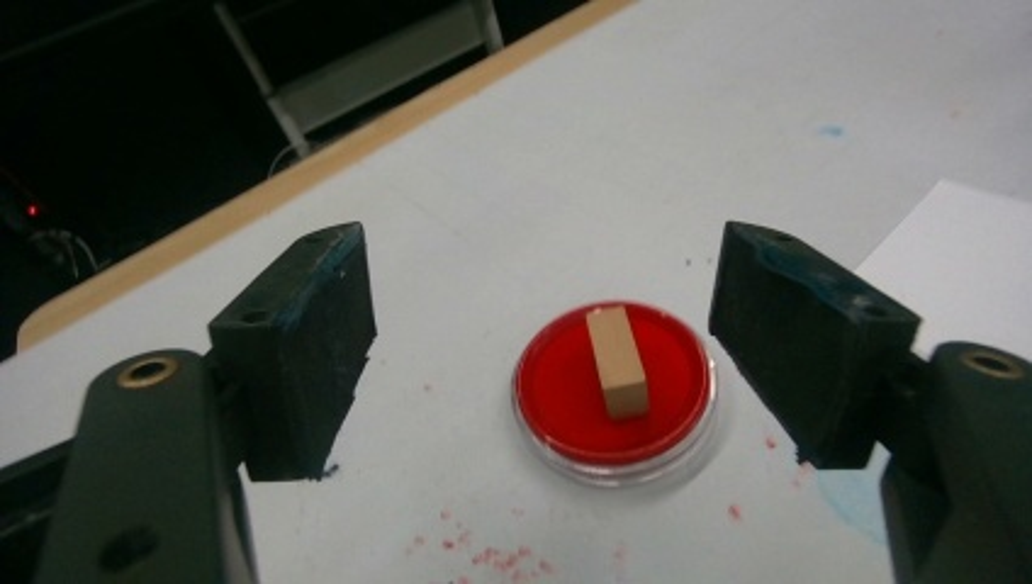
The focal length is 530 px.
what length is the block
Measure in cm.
4.1 centimetres
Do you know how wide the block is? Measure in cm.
1.4 centimetres
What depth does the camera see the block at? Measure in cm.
18.3 centimetres
